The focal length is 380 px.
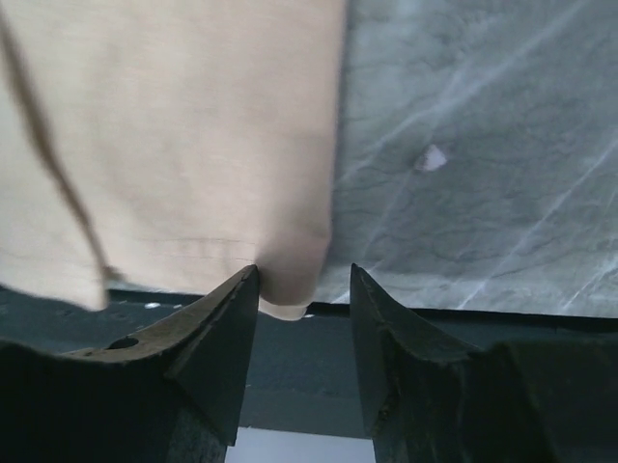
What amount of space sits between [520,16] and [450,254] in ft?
0.27

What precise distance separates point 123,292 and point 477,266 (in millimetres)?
165

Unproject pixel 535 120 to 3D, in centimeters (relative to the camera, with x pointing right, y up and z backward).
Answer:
(6.6, 3.3, -11.3)

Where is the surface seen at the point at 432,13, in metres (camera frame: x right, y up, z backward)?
(0.031, 0.057, -0.100)

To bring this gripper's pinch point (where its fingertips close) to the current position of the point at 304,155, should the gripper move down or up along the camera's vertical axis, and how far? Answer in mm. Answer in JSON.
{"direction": "up", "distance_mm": 44}

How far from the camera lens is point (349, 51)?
0.354 ft

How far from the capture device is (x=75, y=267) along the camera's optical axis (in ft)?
0.58

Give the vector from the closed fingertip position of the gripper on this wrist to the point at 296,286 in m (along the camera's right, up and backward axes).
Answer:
(-0.003, -0.006, -0.014)

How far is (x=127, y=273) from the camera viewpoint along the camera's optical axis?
0.18 meters

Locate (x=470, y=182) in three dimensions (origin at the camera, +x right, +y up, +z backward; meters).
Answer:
(0.052, 0.016, -0.128)

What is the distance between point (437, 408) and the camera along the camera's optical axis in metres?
0.05

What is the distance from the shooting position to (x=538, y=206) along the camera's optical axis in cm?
13.0

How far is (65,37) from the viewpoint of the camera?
115 mm

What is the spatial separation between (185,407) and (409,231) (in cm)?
10.0

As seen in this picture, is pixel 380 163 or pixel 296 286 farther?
pixel 296 286

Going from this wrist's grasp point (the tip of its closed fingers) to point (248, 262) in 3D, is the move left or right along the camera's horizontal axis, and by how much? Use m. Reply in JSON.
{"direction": "left", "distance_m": 0.024}

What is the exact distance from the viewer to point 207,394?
82 mm

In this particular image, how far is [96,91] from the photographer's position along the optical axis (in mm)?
125

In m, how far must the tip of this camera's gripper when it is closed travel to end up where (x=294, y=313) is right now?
0.03

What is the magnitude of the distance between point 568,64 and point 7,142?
0.19m

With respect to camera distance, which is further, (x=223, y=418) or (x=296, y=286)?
(x=296, y=286)

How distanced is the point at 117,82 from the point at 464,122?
11.1 cm

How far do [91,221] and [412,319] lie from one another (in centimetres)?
13.9

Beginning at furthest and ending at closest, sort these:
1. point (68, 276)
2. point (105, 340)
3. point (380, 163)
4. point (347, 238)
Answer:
point (105, 340) → point (68, 276) → point (347, 238) → point (380, 163)

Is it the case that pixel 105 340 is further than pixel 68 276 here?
Yes

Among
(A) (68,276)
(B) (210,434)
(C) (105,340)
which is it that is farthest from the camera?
(C) (105,340)

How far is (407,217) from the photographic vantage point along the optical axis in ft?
0.46
